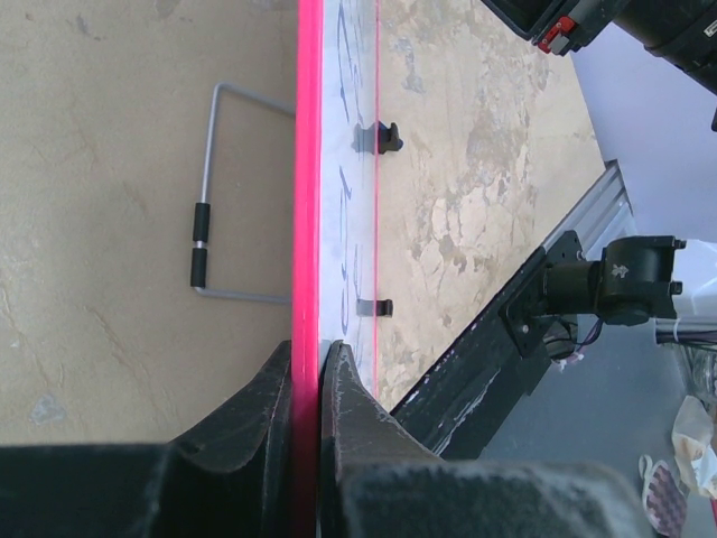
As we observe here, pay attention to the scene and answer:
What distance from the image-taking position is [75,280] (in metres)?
0.279

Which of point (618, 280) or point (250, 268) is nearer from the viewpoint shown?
point (250, 268)

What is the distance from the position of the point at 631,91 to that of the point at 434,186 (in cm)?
41.6

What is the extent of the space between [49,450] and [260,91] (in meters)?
0.372

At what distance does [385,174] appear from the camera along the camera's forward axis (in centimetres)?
45.3

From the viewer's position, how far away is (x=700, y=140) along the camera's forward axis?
683 mm

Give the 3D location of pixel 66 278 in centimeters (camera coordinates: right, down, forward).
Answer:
(-17.3, 0.6, 27.7)

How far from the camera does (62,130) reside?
280mm

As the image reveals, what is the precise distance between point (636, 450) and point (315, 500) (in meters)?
0.819

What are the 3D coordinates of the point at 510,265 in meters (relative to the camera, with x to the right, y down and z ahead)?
(0.178, -0.004, 0.575)

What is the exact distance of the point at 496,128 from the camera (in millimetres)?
573

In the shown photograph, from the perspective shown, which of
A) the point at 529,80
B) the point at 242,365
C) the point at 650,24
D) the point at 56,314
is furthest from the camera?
the point at 529,80

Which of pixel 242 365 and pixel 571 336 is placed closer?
pixel 242 365

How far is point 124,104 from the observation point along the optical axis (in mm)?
304

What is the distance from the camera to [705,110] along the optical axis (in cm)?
66.4

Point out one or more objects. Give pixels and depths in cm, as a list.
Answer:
- whiteboard [308,168]: 11.1 cm

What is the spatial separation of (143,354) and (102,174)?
0.116m

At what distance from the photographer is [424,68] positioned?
0.495m
